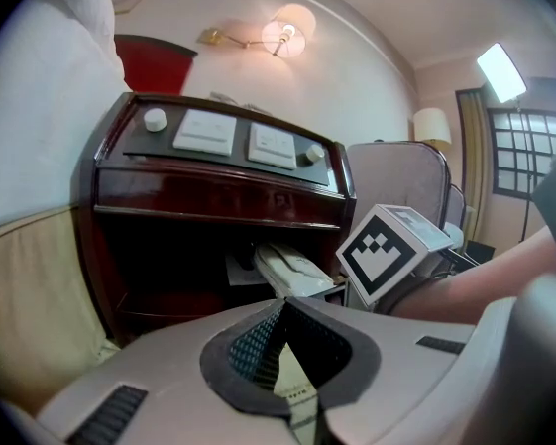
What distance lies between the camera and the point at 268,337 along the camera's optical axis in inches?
3.02

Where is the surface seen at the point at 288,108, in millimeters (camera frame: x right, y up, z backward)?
(55, 628, -707)

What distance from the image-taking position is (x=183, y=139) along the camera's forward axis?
185 millimetres

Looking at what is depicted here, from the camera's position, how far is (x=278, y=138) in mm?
254

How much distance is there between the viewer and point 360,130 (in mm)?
927

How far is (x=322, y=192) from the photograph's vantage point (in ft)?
0.904

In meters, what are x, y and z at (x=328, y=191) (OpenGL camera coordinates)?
(0.100, 0.061, -0.283)

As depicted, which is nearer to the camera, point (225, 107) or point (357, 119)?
point (225, 107)

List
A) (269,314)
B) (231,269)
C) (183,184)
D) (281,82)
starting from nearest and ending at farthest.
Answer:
(269,314) → (183,184) → (231,269) → (281,82)

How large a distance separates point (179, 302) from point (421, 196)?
730 mm

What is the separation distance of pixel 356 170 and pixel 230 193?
702 mm

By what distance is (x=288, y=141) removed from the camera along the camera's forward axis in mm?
265

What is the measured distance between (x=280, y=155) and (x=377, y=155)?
22.34 inches

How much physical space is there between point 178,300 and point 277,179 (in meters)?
0.301

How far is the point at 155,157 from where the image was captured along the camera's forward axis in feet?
0.567

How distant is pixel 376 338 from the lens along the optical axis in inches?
1.87

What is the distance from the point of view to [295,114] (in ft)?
2.392

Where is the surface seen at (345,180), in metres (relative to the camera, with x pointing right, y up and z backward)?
(0.146, 0.091, -0.303)

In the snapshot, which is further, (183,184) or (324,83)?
(324,83)

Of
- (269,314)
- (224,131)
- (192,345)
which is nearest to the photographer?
(192,345)

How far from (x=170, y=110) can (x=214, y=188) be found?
17.4 centimetres

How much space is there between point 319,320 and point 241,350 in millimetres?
42
